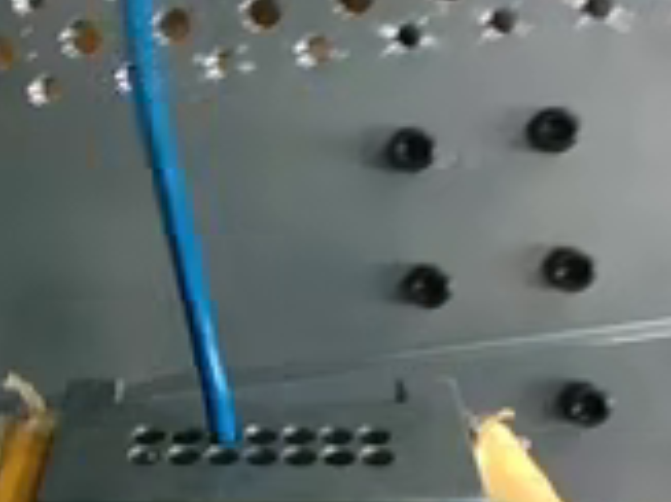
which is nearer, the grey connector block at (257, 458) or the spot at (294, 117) Looks like the grey connector block at (257, 458).
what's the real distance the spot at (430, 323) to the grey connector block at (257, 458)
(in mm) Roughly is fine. The distance is about 162 mm.
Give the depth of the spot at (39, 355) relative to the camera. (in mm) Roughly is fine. Close to 275 mm.
